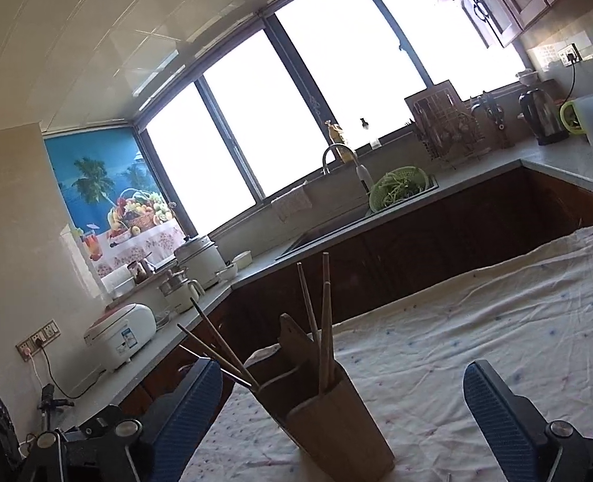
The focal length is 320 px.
Calculate the distance from the surface at 322,238 to the surface at 537,117. [cm] Close to 104.8 cm.
Tell me: the surface at 535,443 or the surface at 537,117, which is nearer the camera? The surface at 535,443, by the look of it.
is the surface at 312,366 closer than 10 cm to the camera
Return a boolean. false
If you measured straight from the surface at 535,443 to the surface at 262,302 with a ruler, what would you get in cm? About 153.5 cm, straight-line.
Roughly how far is the surface at 312,366 from the surface at 309,357 in the actual scene in cm? 1.2 cm
